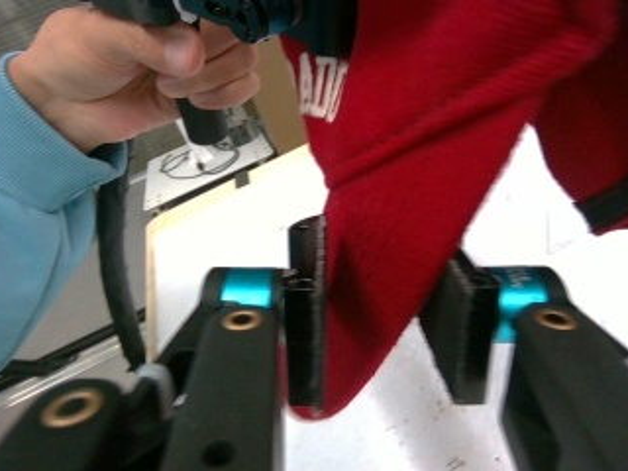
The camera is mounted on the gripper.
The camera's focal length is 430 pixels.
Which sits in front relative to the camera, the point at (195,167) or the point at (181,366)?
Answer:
That's the point at (181,366).
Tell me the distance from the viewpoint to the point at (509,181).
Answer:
I'd say 12.3 inches.
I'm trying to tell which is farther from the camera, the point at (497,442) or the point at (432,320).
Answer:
the point at (497,442)
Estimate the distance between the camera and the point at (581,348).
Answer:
Roughly 2.4 inches from the viewpoint.
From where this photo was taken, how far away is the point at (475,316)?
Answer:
The camera is 3.1 inches from the point at (475,316).
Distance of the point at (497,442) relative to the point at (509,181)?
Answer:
The distance is about 7.2 inches.
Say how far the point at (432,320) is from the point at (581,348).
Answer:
1.4 inches or so.
